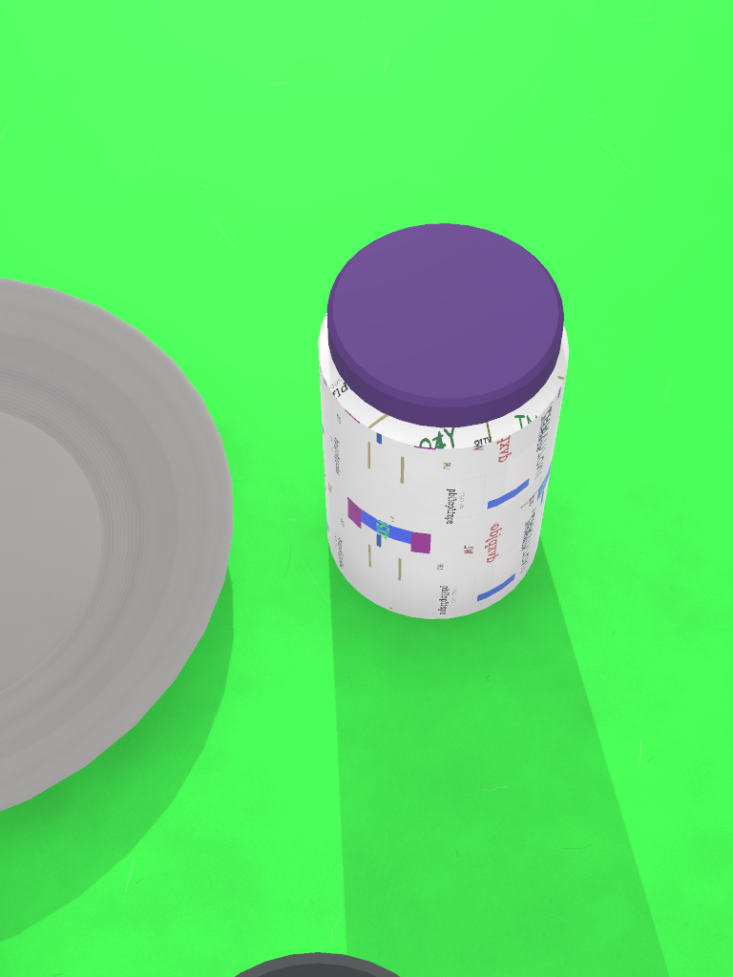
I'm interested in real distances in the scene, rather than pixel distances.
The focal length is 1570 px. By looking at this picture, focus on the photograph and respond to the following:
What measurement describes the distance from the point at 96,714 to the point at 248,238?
25.0 cm

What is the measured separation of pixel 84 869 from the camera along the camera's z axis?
0.555 meters

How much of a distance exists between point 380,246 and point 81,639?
19.3 centimetres

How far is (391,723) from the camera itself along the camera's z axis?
1.921 feet

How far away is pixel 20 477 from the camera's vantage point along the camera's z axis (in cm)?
64.1

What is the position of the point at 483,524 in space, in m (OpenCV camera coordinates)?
(0.041, 0.013, 0.550)

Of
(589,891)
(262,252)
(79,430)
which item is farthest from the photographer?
(262,252)

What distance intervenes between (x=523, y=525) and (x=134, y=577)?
154mm

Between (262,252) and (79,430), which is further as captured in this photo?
(262,252)

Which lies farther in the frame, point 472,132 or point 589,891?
point 472,132

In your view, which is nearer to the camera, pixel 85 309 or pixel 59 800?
pixel 59 800

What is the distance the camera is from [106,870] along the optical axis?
0.555m

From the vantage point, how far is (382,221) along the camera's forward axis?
722 mm

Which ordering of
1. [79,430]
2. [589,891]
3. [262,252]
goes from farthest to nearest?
[262,252]
[79,430]
[589,891]

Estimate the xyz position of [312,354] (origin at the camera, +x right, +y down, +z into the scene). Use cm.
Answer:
(-2.3, -5.8, 68.1)

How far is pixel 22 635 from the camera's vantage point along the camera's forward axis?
60.2cm

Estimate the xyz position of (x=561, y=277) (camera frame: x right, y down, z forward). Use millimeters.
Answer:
(87, -95, 704)

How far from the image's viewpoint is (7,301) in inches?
26.39

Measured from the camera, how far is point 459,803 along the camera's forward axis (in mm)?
568

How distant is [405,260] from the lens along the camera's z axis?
0.523 m

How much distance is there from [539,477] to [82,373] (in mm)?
213

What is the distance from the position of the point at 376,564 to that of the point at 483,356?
0.111 metres

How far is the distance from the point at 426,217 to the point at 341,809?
0.951 feet
